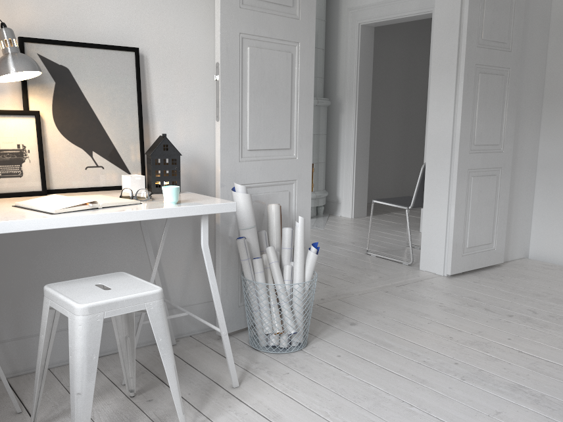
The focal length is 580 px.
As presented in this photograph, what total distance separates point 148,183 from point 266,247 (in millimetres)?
718

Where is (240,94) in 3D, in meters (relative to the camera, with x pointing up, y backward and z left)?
(0.56, -2.81, 0.20)

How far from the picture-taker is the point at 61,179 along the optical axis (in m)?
2.40

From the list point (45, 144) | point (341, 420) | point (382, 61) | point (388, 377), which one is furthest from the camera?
point (382, 61)

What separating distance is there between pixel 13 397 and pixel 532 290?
125 inches

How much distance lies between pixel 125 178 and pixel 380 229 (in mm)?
3964

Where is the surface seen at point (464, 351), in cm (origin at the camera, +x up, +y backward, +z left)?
(-68, -281, -88)

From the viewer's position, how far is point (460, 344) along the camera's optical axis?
2908 mm

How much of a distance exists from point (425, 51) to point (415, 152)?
1.41 metres

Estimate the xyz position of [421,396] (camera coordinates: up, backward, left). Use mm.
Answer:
(-746, -2336, -563)

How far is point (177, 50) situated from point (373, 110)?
5396mm

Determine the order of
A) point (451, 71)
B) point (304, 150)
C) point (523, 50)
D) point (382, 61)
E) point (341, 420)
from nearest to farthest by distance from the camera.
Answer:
point (341, 420), point (304, 150), point (451, 71), point (523, 50), point (382, 61)

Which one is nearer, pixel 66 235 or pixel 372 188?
pixel 66 235

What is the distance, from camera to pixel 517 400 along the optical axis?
2311 mm

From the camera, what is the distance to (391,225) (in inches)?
248

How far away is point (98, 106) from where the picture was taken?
248 cm

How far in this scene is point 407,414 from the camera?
2.19 metres

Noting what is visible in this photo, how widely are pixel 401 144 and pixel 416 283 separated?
453cm

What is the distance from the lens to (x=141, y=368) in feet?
8.40

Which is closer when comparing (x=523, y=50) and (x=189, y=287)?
(x=189, y=287)

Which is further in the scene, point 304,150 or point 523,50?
point 523,50

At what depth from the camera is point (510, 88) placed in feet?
14.0

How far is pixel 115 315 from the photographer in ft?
5.96
